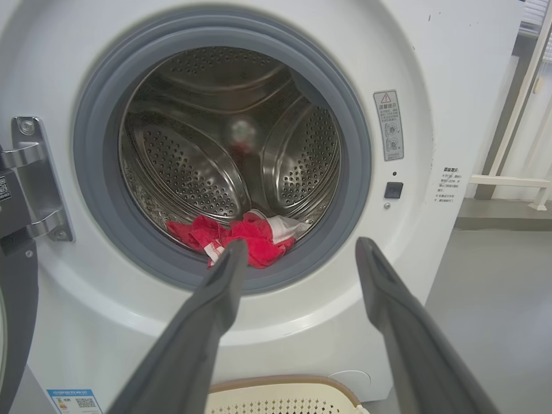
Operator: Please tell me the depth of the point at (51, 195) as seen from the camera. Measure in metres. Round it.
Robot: 0.32
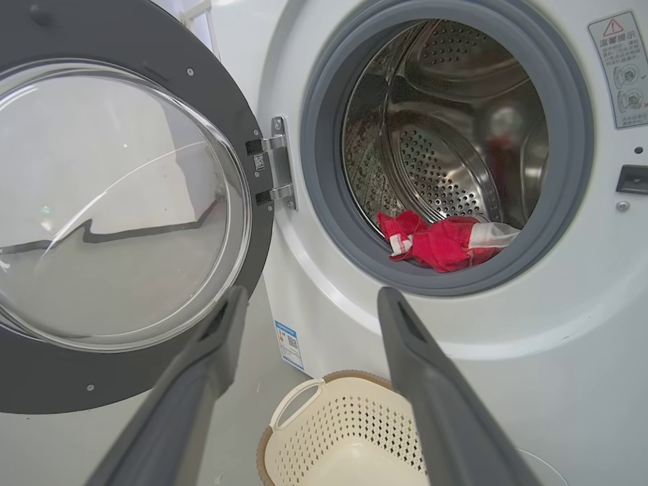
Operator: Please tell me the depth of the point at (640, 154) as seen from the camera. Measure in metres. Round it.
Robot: 0.26
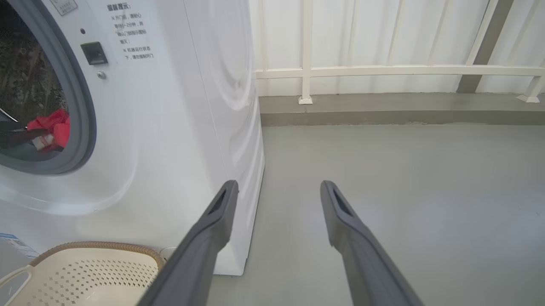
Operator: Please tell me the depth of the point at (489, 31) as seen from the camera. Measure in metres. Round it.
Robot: 0.95
